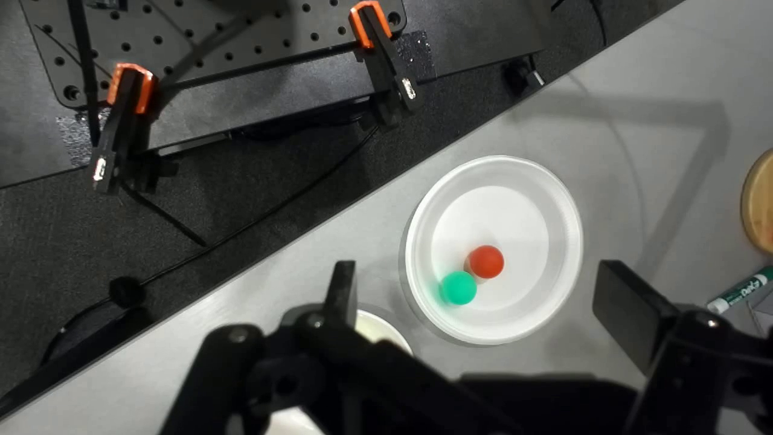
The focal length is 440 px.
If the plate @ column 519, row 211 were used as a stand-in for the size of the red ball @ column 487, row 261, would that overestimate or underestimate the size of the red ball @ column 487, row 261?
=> overestimate
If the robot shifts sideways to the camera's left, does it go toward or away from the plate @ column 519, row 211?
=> away from
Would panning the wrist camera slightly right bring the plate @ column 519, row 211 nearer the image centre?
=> yes
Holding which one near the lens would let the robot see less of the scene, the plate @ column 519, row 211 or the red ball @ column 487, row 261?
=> the plate
